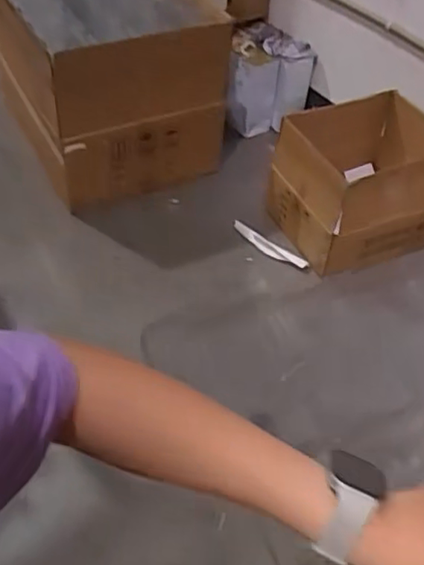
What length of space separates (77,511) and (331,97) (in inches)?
54.36

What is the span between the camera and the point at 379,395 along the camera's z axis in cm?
57.4

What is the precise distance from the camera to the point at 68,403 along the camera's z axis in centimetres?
37.7

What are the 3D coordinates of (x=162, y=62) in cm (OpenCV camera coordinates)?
(-11.4, -50.4, 134.1)

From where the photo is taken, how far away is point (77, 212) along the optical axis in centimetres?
157.4

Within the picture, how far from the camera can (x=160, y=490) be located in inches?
42.48

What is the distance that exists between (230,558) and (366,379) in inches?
23.25

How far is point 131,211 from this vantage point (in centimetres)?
156.0

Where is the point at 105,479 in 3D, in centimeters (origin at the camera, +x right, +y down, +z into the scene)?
(-19.6, 36.0, 109.9)

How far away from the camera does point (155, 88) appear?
137.7 centimetres

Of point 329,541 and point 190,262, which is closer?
point 329,541

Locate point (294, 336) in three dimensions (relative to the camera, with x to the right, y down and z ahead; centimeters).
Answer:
(8.0, 5.1, 57.9)

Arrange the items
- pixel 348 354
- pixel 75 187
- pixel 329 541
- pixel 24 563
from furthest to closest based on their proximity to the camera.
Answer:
pixel 75 187
pixel 24 563
pixel 348 354
pixel 329 541

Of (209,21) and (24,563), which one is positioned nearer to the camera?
(24,563)

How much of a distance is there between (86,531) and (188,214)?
871mm

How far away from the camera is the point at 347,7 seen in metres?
1.553

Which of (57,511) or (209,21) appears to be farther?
(209,21)

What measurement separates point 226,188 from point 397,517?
1.394 m

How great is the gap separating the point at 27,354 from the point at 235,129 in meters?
1.688

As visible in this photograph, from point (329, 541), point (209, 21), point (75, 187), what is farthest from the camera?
point (75, 187)

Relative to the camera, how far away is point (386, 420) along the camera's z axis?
574 mm

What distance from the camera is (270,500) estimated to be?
1.290 ft

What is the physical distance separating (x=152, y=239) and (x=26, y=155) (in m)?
0.460
